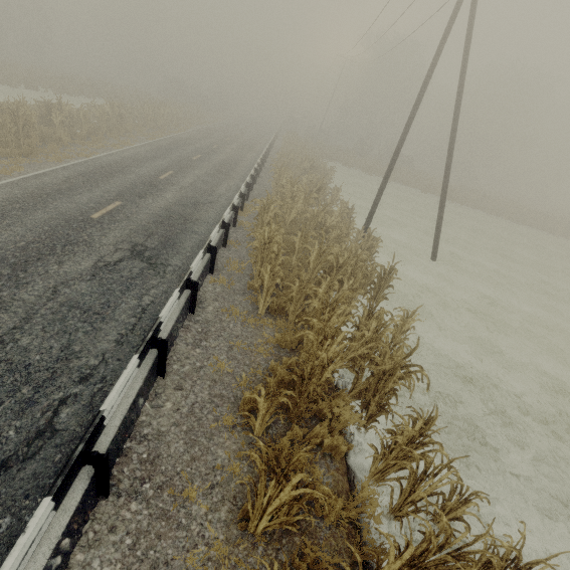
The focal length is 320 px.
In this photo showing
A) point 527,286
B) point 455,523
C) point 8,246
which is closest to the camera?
point 455,523

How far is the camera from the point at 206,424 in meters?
5.26

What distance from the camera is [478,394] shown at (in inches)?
337

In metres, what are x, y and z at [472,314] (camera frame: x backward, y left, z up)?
(-12.91, -7.57, -1.17)

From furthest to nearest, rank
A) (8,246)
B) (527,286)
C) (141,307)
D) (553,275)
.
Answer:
(553,275) > (527,286) > (8,246) > (141,307)

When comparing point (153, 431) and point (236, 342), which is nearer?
point (153, 431)

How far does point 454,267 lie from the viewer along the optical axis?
17507 millimetres

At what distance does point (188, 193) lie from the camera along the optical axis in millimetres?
14212

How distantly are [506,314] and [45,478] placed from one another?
15.9m

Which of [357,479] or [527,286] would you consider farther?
[527,286]

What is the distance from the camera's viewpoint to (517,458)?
700cm

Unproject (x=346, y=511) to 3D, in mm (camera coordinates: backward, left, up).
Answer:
(-4398, -837, -3091)

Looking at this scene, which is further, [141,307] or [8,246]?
[8,246]

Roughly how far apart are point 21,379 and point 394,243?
58.1 feet

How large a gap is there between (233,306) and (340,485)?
451cm

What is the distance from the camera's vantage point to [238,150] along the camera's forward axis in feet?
89.2
